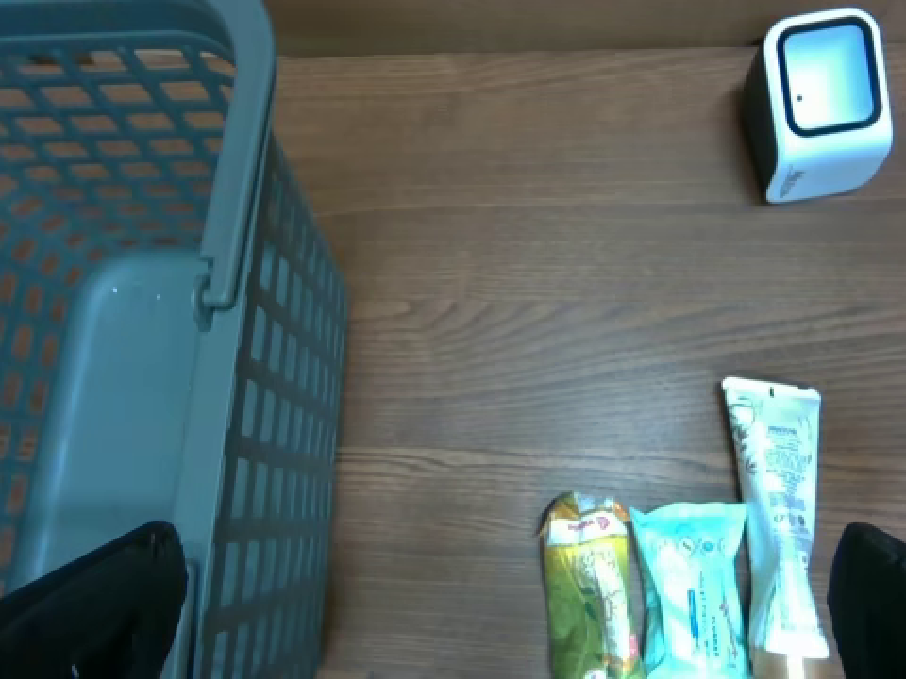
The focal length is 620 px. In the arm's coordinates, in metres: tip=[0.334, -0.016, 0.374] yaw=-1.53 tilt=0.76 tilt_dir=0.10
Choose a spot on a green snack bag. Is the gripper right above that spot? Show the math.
Green snack bag: pixel (584, 529)
Spot straight below the gripper: (520, 538)
Offset right in the image: about 0.044 m
Offset up in the image: about 0.007 m
Image right, in the arm's axes = (cos(yaw), sin(yaw)) = (cos(-1.53), sin(-1.53)) = (0.041, -0.999)
Image up, in the arm's axes = (-sin(yaw), cos(yaw)) = (0.999, 0.041)
Move = offset right * image right + offset up * image up = 0.044 * (0.041, -0.999) + 0.007 * (0.999, 0.041) = (0.009, -0.044) m
New position = tip + move = (0.334, -0.016) + (0.009, -0.044) = (0.343, -0.060) m
Distance to move = sqrt(0.009^2 + (-0.044)^2) = 0.045 m
Lined up (within 0.02 m)? 0.045 >= 0.02, so no
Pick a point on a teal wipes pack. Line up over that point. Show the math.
Teal wipes pack: pixel (689, 534)
Spot straight below the gripper: (520, 538)
Offset right in the image: about 0.118 m
Offset up in the image: about 0.004 m
Image right, in the arm's axes = (cos(yaw), sin(yaw)) = (cos(-1.53), sin(-1.53)) = (0.041, -0.999)
Image up, in the arm's axes = (-sin(yaw), cos(yaw)) = (0.999, 0.041)
Move = offset right * image right + offset up * image up = 0.118 * (0.041, -0.999) + 0.004 * (0.999, 0.041) = (0.009, -0.118) m
New position = tip + move = (0.334, -0.016) + (0.009, -0.118) = (0.343, -0.134) m
Distance to move = sqrt(0.009^2 + (-0.118)^2) = 0.118 m
Already lined up (within 0.02 m)? 0.118 >= 0.02, so no
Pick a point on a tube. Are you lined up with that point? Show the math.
Tube: pixel (772, 408)
Spot straight below the gripper: (520, 538)
Offset right in the image: about 0.187 m
Offset up in the image: about 0.094 m
Image right, in the arm's axes = (cos(yaw), sin(yaw)) = (cos(-1.53), sin(-1.53)) = (0.041, -0.999)
Image up, in the arm's axes = (-sin(yaw), cos(yaw)) = (0.999, 0.041)
Move = offset right * image right + offset up * image up = 0.187 * (0.041, -0.999) + 0.094 * (0.999, 0.041) = (0.102, -0.183) m
New position = tip + move = (0.334, -0.016) + (0.102, -0.183) = (0.436, -0.199) m
Distance to move = sqrt(0.102^2 + (-0.183)^2) = 0.210 m
Lined up (within 0.02 m)? 0.210 >= 0.02, so no
